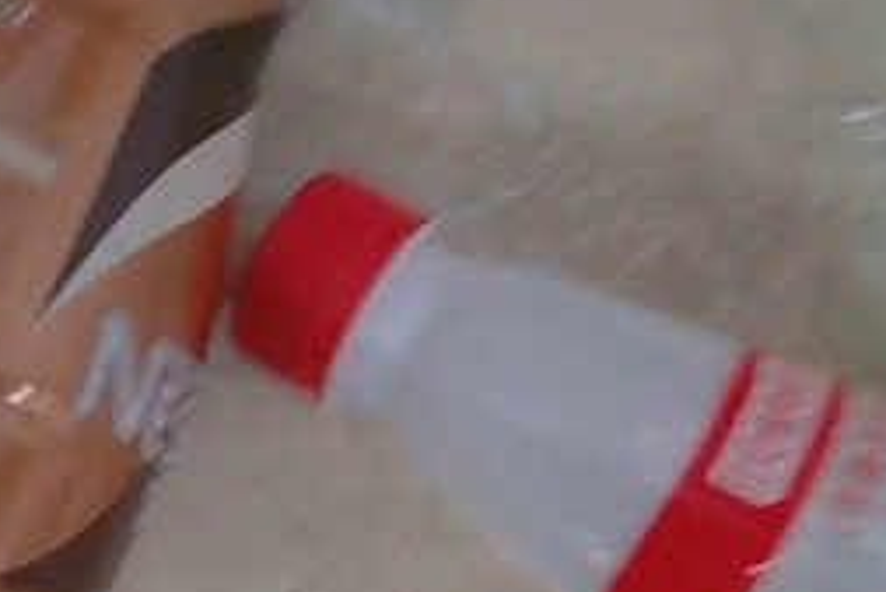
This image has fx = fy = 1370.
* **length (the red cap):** 28 mm
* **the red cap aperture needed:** 16 mm
